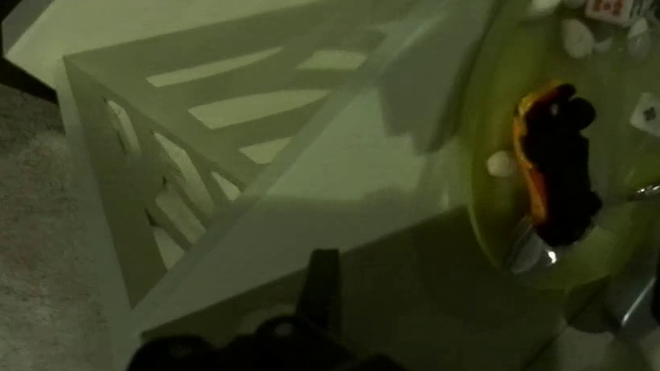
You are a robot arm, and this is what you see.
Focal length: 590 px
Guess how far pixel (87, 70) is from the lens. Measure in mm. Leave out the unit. 475
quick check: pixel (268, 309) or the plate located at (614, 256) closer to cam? pixel (268, 309)
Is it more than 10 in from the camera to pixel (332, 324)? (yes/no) no
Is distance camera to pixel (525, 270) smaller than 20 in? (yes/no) yes
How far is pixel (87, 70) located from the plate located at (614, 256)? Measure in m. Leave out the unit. 0.400
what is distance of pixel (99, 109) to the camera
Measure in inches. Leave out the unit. 16.6
